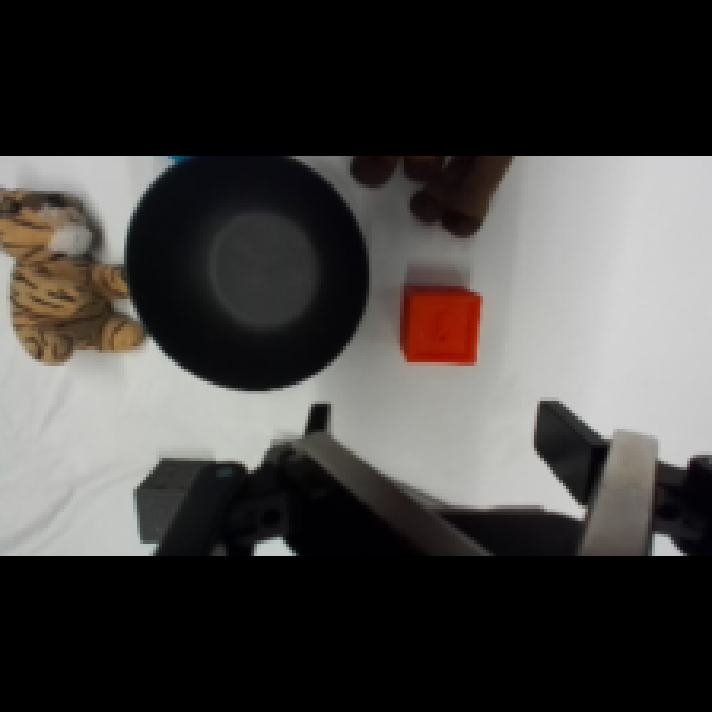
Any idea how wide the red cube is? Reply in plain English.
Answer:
To grasp the red cube, the gripper must open about 60 millimetres.
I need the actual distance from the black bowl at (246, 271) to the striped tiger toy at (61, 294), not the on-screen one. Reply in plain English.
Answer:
The black bowl and the striped tiger toy are 132 millimetres apart.
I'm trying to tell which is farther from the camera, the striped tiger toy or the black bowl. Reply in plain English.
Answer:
Seen from the camera, of the striped tiger toy and the black bowl the further one is the black bowl.
